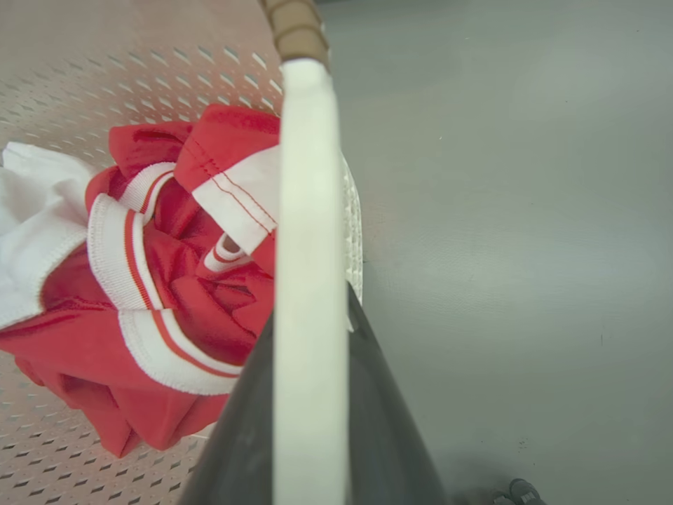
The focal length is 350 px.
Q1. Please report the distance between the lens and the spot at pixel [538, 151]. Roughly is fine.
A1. 0.34 m

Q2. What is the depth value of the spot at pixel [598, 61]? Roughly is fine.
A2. 0.35 m

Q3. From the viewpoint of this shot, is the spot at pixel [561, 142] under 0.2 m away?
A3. nope

